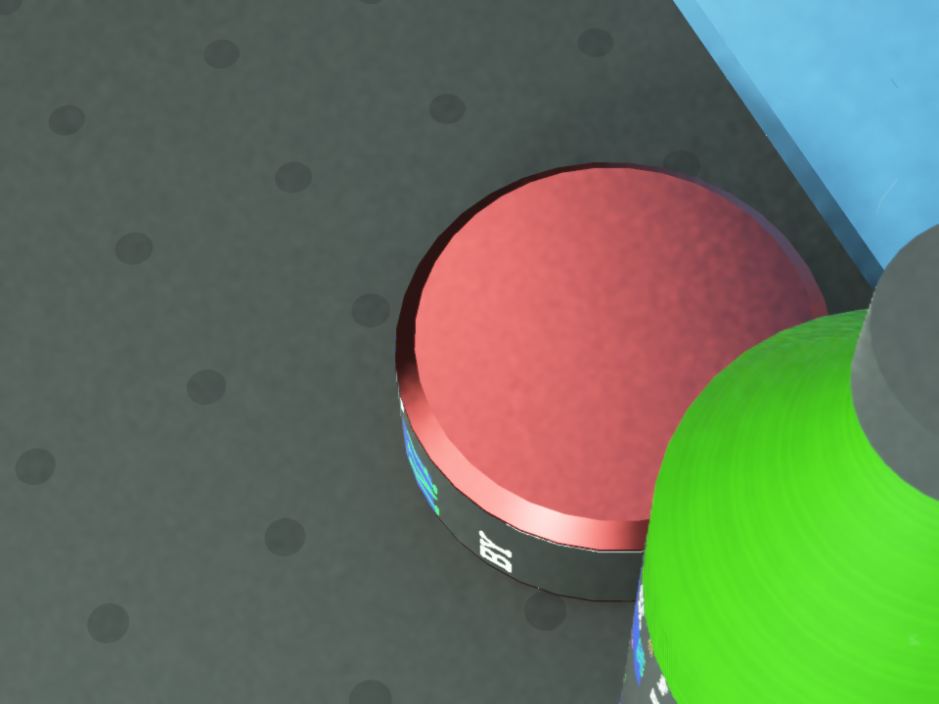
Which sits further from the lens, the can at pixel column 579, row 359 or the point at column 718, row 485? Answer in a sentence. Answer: It would be the can at pixel column 579, row 359.
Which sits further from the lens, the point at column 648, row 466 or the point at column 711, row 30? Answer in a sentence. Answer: It would be the point at column 711, row 30.
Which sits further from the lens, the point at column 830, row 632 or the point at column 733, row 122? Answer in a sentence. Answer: It would be the point at column 733, row 122.
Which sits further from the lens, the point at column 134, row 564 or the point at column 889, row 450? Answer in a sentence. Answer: It would be the point at column 134, row 564.
